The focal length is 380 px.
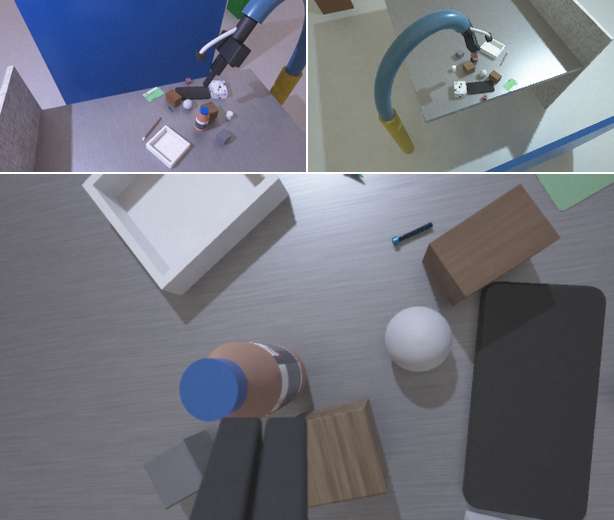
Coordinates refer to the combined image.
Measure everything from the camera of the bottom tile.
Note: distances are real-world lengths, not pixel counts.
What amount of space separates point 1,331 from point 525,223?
1.400 feet

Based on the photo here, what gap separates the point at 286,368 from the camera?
0.235m

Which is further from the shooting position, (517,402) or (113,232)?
(113,232)

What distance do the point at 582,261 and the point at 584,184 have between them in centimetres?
5.0

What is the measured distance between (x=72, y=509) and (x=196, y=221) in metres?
0.266

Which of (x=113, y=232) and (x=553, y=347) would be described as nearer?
(x=553, y=347)

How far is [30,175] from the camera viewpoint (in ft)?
1.121

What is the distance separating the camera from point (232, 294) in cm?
30.0

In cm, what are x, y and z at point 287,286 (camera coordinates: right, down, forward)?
(-1.5, -4.7, 29.1)

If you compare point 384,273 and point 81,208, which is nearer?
point 384,273

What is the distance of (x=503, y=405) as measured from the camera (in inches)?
9.90

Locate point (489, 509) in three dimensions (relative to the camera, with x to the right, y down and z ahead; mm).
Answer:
(122, 108, 252)

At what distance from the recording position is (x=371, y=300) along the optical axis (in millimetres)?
278

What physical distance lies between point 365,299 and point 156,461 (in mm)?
191

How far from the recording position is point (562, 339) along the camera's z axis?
0.245 meters

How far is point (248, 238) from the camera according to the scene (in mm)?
298

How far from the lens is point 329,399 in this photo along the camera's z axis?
0.283 m
